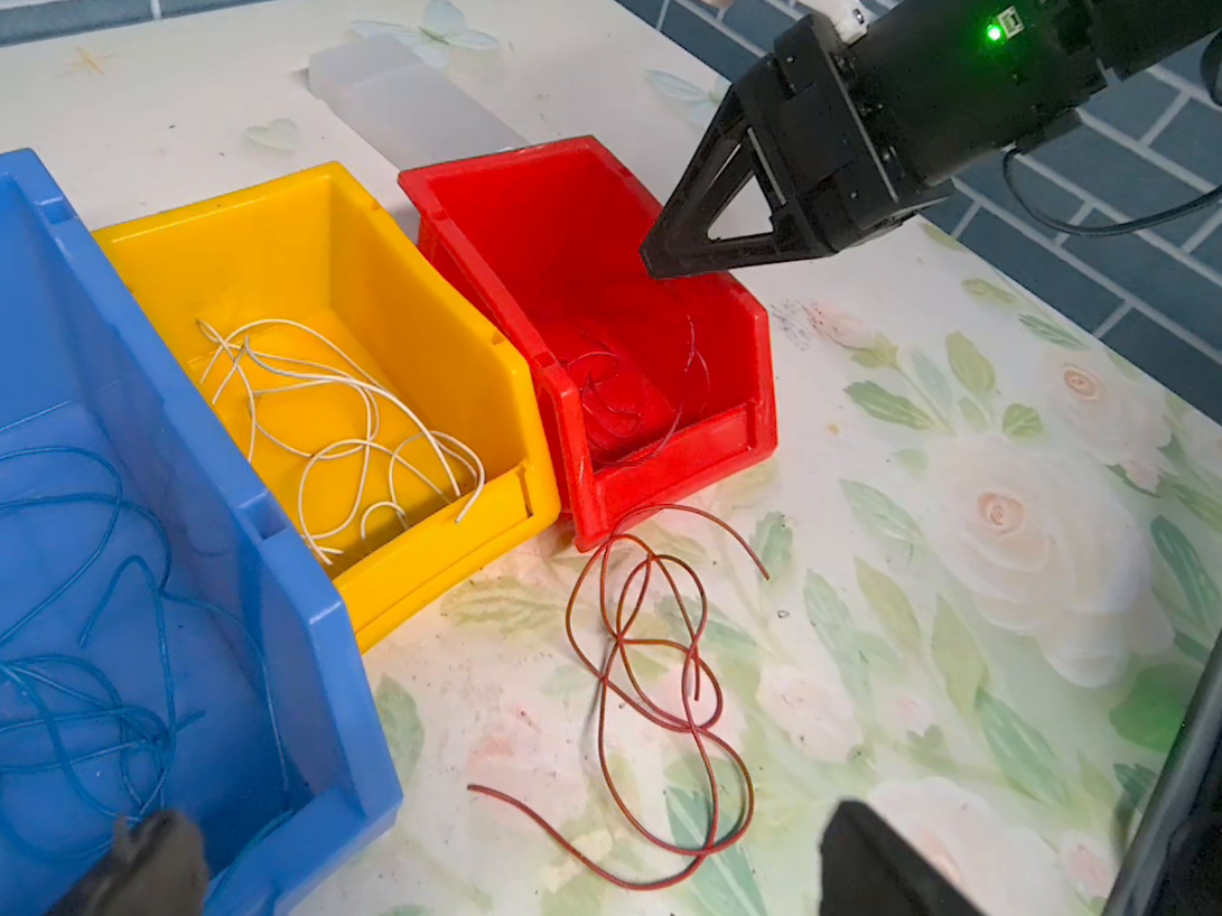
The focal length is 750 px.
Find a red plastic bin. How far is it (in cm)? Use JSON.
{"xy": [645, 354], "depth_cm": 40.1}
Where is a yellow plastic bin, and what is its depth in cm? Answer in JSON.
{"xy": [295, 246], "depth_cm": 35.0}
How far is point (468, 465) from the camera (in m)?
0.337
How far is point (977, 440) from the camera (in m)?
0.430
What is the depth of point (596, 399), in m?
0.387
